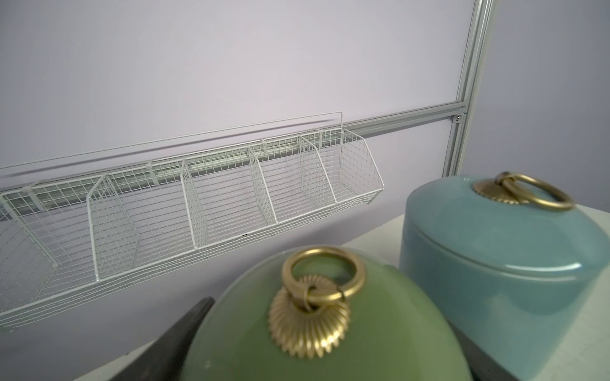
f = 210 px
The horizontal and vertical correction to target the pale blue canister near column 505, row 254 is 2.9 in right and 1.2 in up.
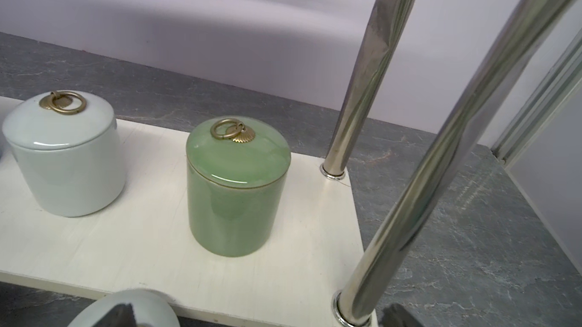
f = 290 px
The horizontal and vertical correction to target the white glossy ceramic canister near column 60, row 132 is 5.7 in left and 0.5 in up.
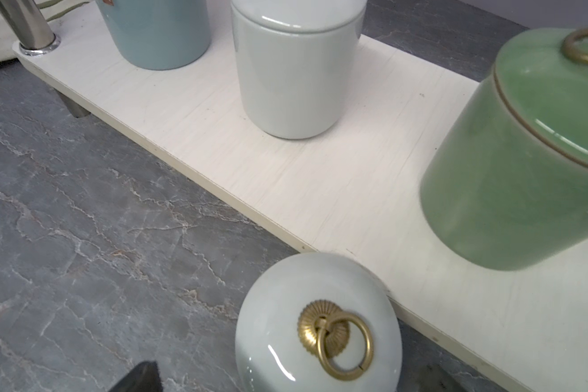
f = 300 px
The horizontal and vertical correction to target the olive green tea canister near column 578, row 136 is 3.9 in right and 2.5 in up.
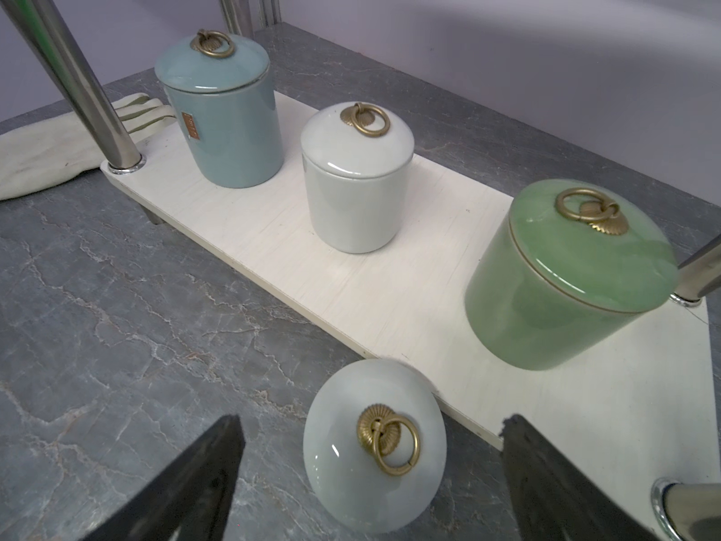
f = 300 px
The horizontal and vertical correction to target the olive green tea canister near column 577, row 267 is 3.7 in right and 1.0 in up.
